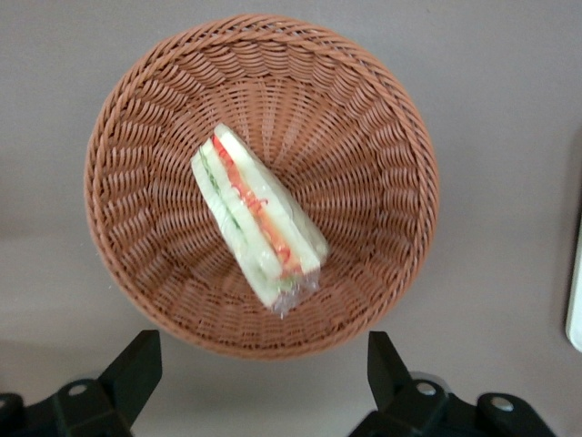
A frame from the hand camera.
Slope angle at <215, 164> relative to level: 45 deg
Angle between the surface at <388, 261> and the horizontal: 65 deg
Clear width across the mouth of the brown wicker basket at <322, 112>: 27.3 cm
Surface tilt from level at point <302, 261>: 23 deg
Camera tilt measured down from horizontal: 73 deg
